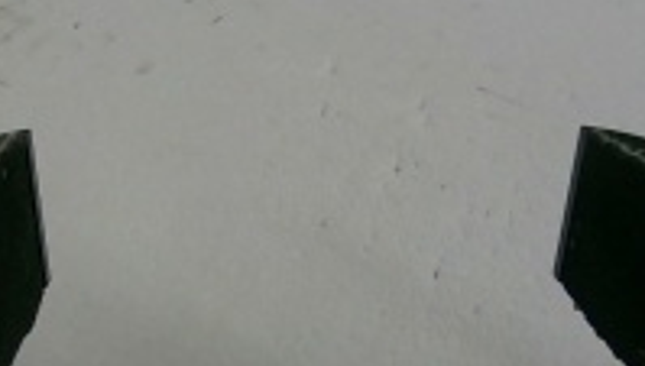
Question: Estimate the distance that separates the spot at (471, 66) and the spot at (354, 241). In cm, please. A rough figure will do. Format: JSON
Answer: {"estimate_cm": 8}

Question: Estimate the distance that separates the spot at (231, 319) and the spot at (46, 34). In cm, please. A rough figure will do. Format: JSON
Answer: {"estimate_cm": 12}

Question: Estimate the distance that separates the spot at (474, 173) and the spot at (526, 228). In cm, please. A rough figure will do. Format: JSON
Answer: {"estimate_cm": 2}

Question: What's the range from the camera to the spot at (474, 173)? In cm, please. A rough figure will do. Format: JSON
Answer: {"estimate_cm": 18}

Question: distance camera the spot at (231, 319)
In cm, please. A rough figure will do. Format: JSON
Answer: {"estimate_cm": 15}

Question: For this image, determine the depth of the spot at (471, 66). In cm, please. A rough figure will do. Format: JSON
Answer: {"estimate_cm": 22}

